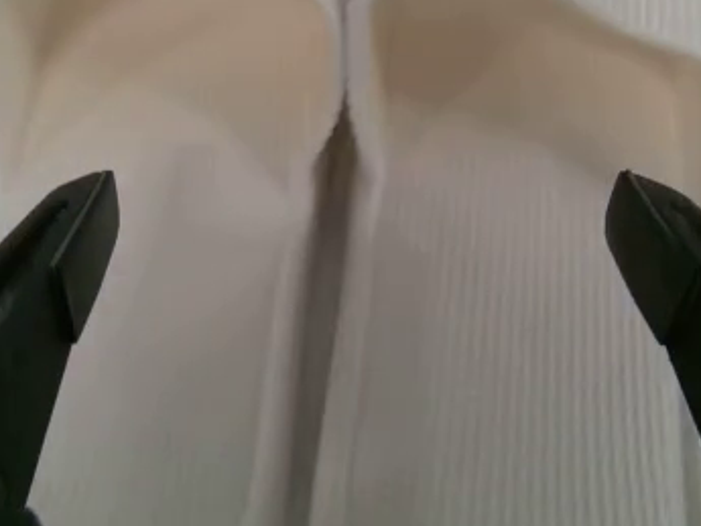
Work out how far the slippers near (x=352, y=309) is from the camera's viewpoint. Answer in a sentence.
The depth is 8.5 in.
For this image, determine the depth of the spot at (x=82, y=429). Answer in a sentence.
It's 7.7 in away.
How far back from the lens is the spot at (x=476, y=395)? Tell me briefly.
Around 7.9 in.
